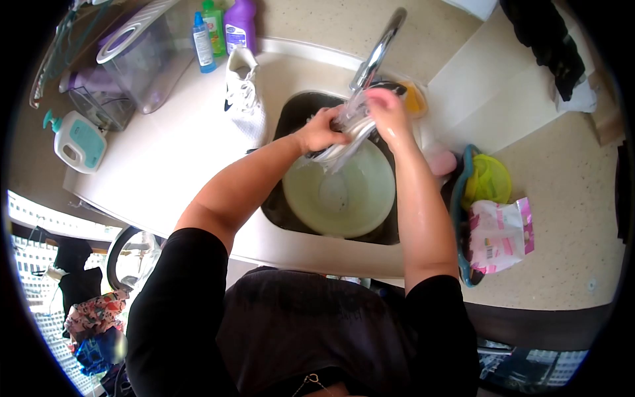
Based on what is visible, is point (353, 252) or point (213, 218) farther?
point (353, 252)

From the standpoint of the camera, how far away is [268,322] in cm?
18.3

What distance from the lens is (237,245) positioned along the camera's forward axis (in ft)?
1.260

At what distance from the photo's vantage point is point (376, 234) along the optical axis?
581 millimetres

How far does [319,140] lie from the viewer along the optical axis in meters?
0.352

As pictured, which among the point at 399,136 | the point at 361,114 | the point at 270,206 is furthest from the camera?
the point at 270,206

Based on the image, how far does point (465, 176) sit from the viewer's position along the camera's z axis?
0.419 meters

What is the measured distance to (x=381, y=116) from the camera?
0.938 ft

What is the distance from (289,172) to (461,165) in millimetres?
509

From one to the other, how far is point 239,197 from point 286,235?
162 mm

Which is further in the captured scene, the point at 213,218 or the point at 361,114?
the point at 361,114

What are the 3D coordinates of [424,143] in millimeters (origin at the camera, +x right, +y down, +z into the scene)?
(306, -141, 534)

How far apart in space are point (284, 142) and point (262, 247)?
0.208 meters

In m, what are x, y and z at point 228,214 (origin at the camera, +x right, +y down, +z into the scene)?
(-0.123, 0.031, 0.254)

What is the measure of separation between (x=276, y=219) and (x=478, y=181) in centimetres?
59.7

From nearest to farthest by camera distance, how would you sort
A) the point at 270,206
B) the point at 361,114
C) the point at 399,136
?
the point at 399,136 < the point at 361,114 < the point at 270,206

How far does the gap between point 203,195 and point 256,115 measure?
0.728 feet

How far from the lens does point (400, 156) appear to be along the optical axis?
0.933ft

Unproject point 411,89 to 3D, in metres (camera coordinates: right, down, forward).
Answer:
(0.286, -0.322, 0.535)

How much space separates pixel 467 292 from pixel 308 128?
629 mm

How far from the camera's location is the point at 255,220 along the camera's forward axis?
1.300ft

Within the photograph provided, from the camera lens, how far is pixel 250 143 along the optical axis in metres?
0.377
